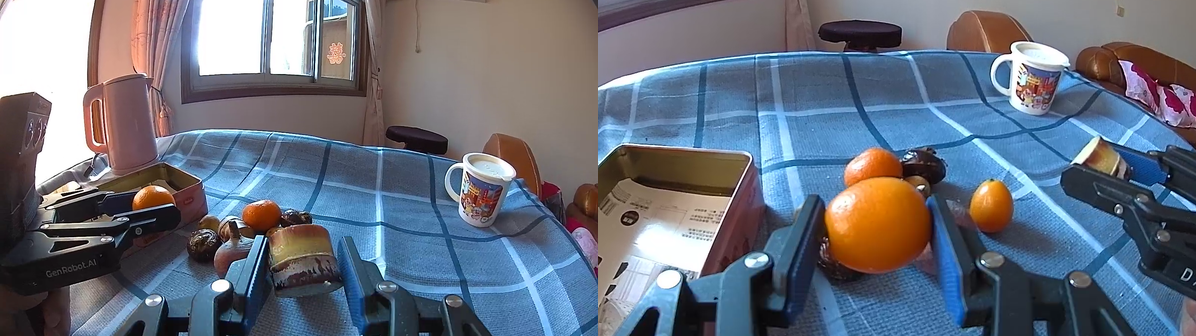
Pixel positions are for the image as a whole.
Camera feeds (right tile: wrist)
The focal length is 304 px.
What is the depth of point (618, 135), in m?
0.281
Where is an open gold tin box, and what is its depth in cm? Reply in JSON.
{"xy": [635, 153], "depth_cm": 21.2}
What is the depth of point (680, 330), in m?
0.050
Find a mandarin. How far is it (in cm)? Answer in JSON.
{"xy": [873, 166], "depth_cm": 23.5}
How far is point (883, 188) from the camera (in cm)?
10.4
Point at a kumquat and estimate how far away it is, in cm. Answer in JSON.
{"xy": [989, 205], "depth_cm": 20.8}
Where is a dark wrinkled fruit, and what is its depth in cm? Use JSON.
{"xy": [923, 166], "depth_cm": 24.7}
